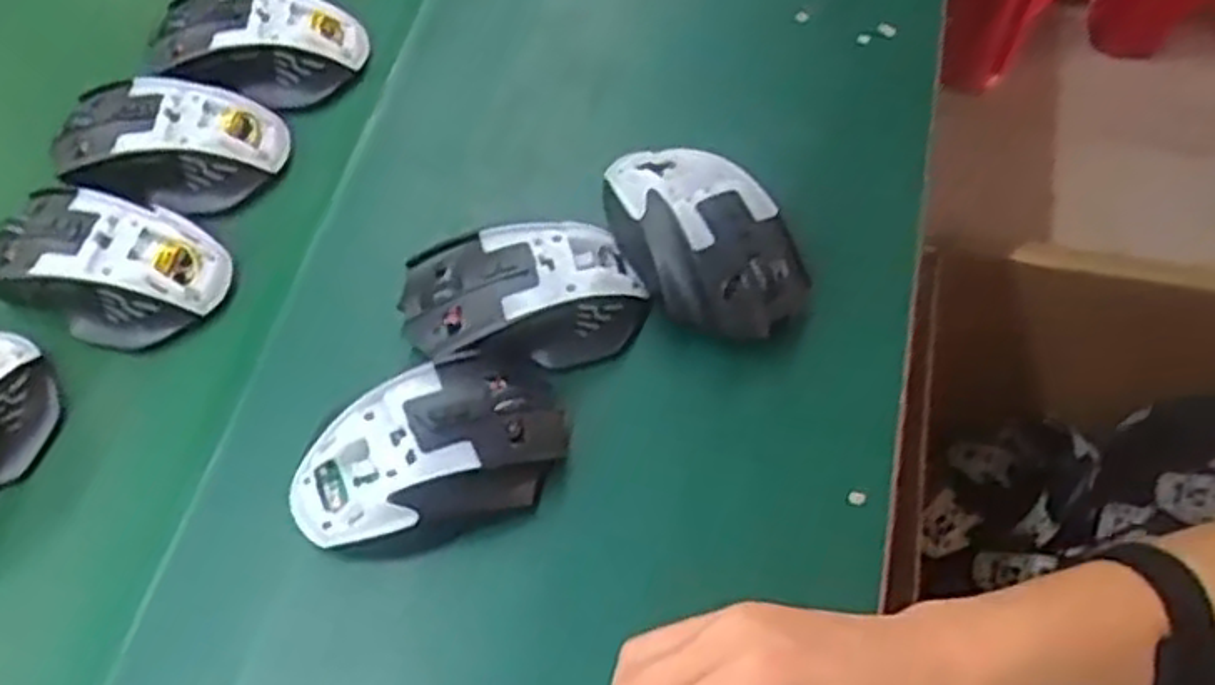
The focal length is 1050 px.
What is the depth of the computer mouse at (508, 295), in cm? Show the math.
Opposite edges: (396, 306), (651, 304)
True size ~ 11.8 cm
Size in pixels = sqrt((651 - 396)**2 + (306 - 304)**2) = 255 px
Distance from the camera = focal length * true size / size in pixels = 1050 * 11.8 / 255 = 48.6 cm
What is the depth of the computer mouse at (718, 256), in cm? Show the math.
Opposite edges: (644, 151), (765, 339)
True size ~ 10.8 cm
Size in pixels = sqrt((765 - 644)**2 + (339 - 151)**2) = 224 px
Distance from the camera = focal length * true size / size in pixels = 1050 * 10.8 / 224 = 50.6 cm
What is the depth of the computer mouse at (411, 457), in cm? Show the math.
Opposite edges: (292, 518), (565, 411)
True size ~ 12.6 cm
Size in pixels = sqrt((565 - 292)**2 + (518 - 411)**2) = 293 px
Distance from the camera = focal length * true size / size in pixels = 1050 * 12.6 / 293 = 45.2 cm
